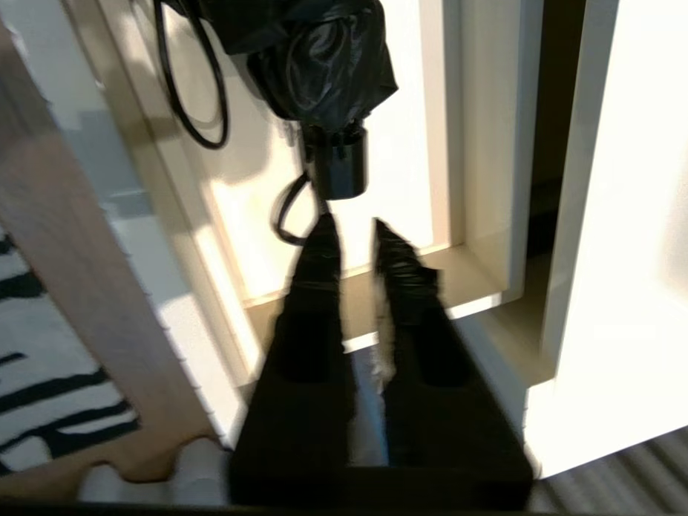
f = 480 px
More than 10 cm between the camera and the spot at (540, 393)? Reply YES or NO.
YES.

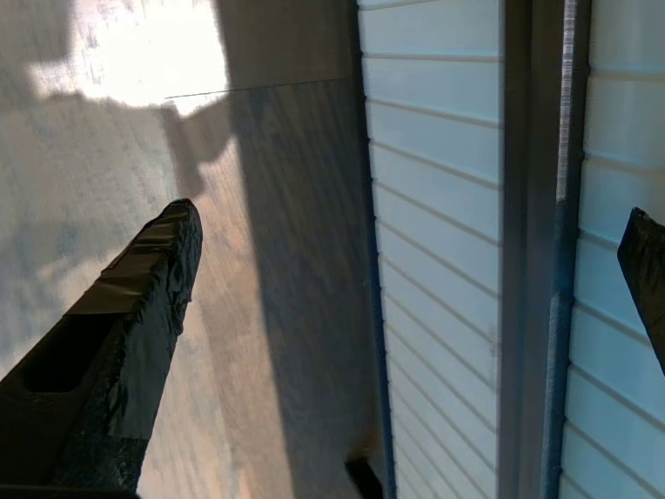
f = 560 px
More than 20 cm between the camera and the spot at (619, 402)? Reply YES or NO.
NO.

